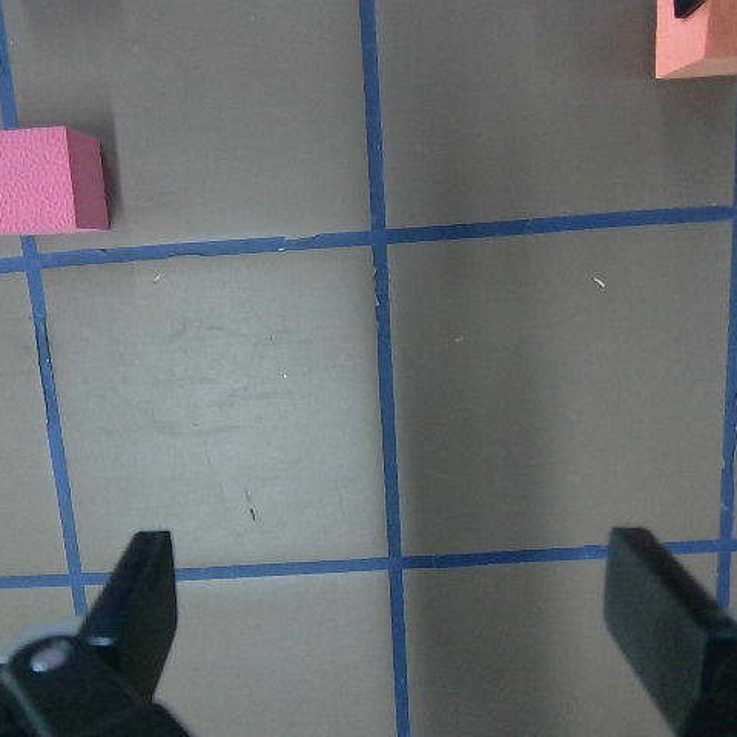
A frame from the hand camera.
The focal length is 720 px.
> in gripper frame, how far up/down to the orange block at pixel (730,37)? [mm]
Move the gripper 165 millimetres up.
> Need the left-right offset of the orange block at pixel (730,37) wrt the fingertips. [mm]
It's 195 millimetres to the right.
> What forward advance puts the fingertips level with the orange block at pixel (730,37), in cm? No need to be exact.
Approximately 27 centimetres.
